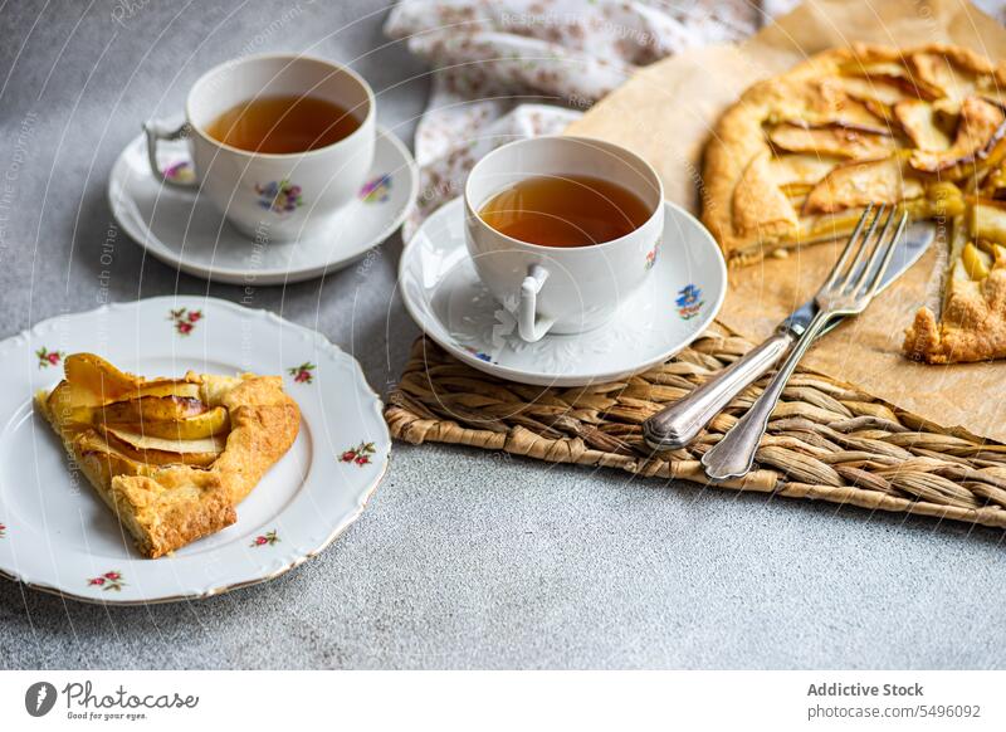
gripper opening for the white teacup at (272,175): 3.4 inches
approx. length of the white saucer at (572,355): 5.4 inches
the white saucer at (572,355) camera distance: 26.0 inches
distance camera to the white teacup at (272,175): 27.6 inches
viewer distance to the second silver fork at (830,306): 27.4 inches
